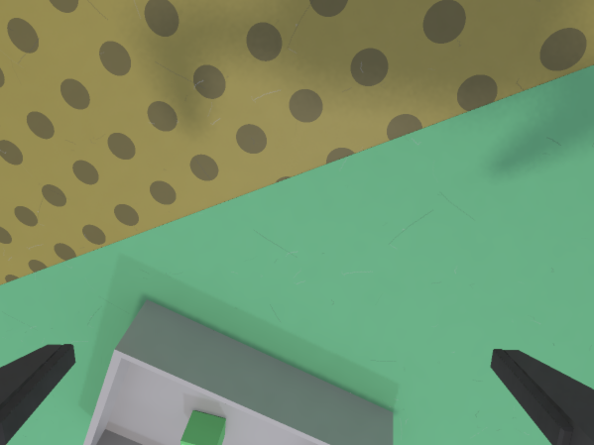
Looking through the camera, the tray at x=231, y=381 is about 21.4 centimetres away.
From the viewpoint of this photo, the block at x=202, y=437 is 26.3 centimetres away.
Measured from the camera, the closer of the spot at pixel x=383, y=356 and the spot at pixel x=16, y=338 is the spot at pixel x=383, y=356.
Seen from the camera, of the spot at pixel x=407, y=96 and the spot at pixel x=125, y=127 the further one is the spot at pixel x=125, y=127.
